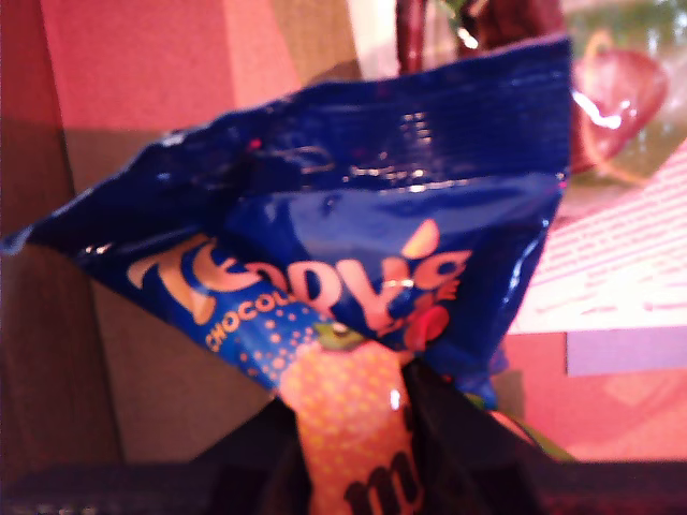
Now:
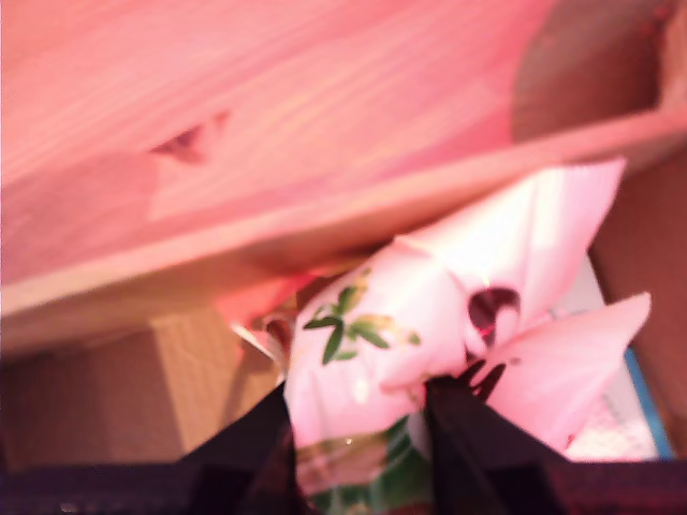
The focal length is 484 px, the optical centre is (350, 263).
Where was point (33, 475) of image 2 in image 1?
on the gripper
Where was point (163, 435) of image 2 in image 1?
[224, 63]
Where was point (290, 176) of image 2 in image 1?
out of view
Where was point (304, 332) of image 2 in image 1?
moved
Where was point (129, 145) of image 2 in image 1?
out of view
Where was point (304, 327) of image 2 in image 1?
moved
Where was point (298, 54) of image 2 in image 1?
out of view
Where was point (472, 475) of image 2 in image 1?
on the gripper
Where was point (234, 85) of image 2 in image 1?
out of view
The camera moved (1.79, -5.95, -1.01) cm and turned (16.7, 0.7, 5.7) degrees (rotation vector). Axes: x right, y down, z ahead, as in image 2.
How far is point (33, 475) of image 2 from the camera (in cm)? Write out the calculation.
In image 1: it moves with the camera, so can't triangulate
Estimated depth ≈ 5.7 cm
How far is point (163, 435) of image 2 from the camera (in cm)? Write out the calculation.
In image 1: (224, 63)
Lens distortion: small
Corrected for the turn = (224, 63) rotated by (-16.7, -0.7, -5.7) degrees = (215, 226)
Shift in y = 226 - 435 = -209 px
Pixels from centre = 226 - 263 = -37 px
Depth = (focal length · move down - pixels from centre · move ahead) / shift = (484 · (-5.95) - (-37) · (-1.01)) / (-209) = (-2879.8 - 37.37) / (-209) = -2917.17 / (-209) = 14.0 cm
